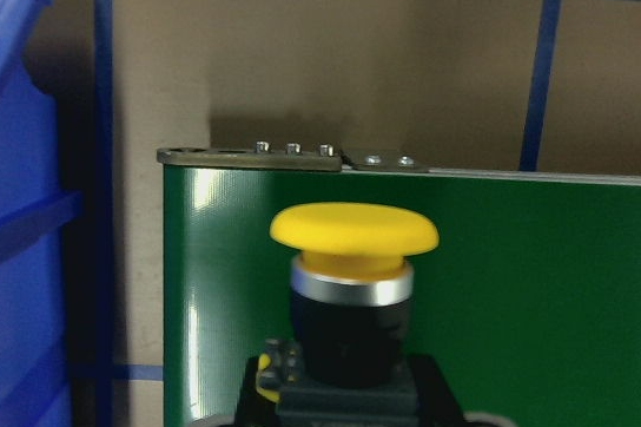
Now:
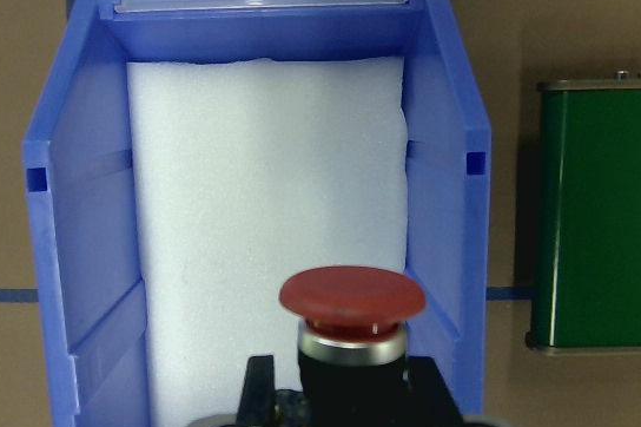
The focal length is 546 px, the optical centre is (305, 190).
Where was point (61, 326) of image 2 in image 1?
out of view
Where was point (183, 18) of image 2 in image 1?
out of view
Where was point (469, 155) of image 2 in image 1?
out of view
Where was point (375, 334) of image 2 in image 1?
moved
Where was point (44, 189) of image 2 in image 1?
out of view
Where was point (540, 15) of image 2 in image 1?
[230, 54]
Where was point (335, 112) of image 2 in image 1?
out of view
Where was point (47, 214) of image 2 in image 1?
out of view
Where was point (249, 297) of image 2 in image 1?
out of view
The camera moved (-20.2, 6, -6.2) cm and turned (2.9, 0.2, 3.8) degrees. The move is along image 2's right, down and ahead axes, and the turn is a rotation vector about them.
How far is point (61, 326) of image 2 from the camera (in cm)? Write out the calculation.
Match in image 1: out of view, so can't triangulate
Depth by eye ≈ 24.5 cm
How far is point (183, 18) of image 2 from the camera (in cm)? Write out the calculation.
Match in image 1: out of view, so can't triangulate
Depth by eye ≈ 29.6 cm
